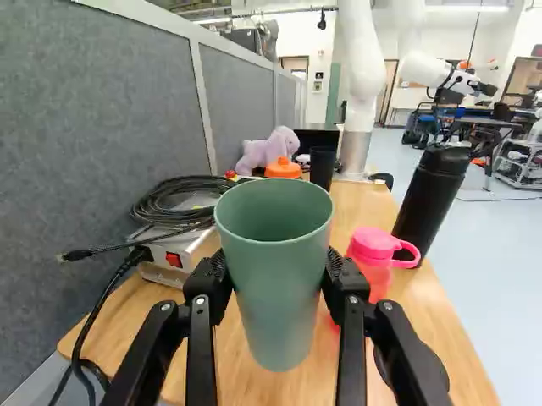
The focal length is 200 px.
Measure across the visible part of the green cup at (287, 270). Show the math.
True span ≈ 15.0 cm
Edge pixels: (266, 178), (307, 352)
Span in the image = √((307 - 266)² + (352 - 178)²) = 179 px
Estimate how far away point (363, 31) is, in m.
0.64
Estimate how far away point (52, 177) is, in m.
0.30
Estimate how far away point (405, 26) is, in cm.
66.9
